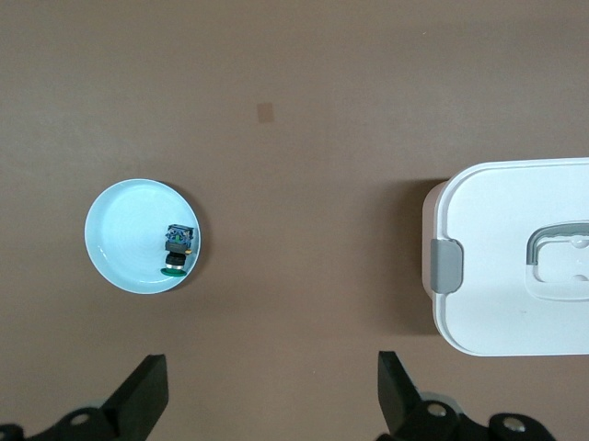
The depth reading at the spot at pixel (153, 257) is 58.2 centimeters.
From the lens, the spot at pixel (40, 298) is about 59.7 centimeters away.
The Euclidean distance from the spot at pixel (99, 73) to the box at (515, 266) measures 64.5 centimeters.
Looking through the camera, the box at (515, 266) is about 41.8 centimeters away.
